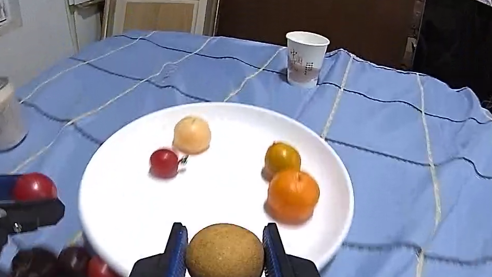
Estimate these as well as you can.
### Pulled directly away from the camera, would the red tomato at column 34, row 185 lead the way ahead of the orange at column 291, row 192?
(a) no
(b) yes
a

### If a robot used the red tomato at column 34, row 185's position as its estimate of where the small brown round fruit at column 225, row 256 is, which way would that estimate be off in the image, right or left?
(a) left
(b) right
a

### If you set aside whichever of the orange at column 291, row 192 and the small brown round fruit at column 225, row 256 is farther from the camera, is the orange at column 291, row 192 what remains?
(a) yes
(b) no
b

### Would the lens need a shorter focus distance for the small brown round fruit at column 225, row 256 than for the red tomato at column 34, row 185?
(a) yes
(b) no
a

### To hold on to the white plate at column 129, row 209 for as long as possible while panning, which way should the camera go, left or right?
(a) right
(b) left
b

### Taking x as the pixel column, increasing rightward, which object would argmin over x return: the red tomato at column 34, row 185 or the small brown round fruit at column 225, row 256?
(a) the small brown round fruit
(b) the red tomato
b

